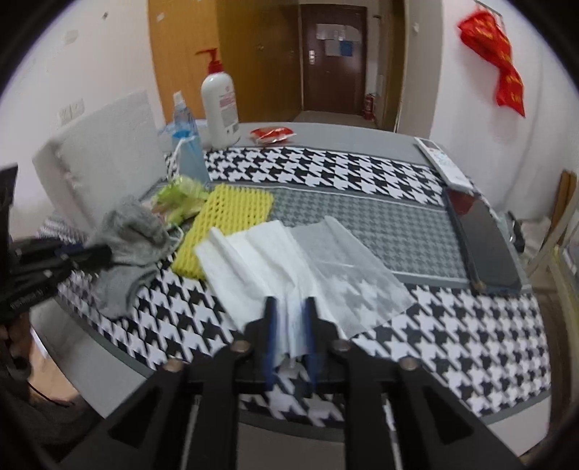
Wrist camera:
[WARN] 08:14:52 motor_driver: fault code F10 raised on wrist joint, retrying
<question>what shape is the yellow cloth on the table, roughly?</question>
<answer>It's roughly rectangular.</answer>
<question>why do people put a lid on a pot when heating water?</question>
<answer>The lid traps heat, so the water boils faster.</answer>
<question>distance from the white tissue at (261, 260) to the spot at (344, 267)? A rough figure will do.</question>
<answer>7 cm</answer>
<question>Give the depth of the white tissue at (261, 260) relative to the camera. A rough figure will do.</question>
<answer>16 cm</answer>
<question>Please report the distance between the lens and the spot at pixel (372, 244). A rough figure will do.</question>
<answer>20 cm</answer>
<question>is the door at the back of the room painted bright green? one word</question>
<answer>No</answer>
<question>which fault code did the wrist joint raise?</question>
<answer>Fault code F10</answer>
<question>What distance is the spot at (344, 267) from the camera at? A rough figure will do.</question>
<answer>18 cm</answer>
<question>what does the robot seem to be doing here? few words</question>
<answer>Handling cloths on a table</answer>
